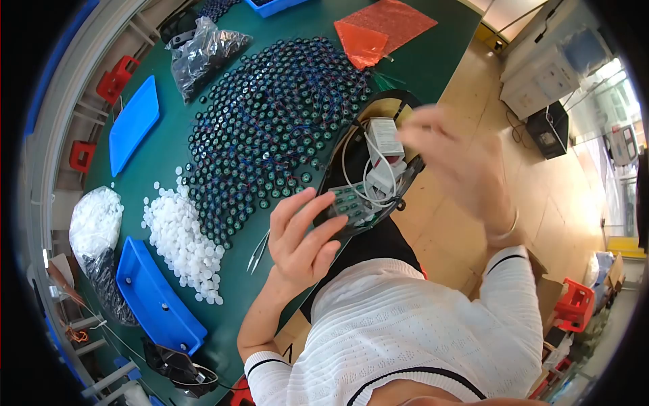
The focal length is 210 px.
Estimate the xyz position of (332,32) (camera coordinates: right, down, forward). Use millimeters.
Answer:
(-10, -455, 426)

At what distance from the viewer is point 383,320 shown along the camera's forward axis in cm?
25.1

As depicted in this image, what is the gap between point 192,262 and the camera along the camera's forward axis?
37.0cm

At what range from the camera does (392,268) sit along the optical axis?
0.47m

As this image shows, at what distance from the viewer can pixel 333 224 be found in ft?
0.72

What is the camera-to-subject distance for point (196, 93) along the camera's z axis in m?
0.42

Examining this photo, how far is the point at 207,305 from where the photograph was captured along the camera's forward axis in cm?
38.3

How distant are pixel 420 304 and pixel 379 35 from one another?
61.2 centimetres

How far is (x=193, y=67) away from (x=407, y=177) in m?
0.60

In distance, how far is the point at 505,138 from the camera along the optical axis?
1.11 m

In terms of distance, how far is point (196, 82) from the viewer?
15.97 inches

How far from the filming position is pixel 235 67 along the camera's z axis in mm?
423

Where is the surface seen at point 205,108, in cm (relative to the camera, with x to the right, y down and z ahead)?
(-34.0, -23.8, 42.0)

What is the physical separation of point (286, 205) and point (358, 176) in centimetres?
16.0

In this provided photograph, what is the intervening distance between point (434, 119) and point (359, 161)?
20.4cm

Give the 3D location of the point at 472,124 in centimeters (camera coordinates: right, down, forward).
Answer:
(91.9, -51.4, 111.0)
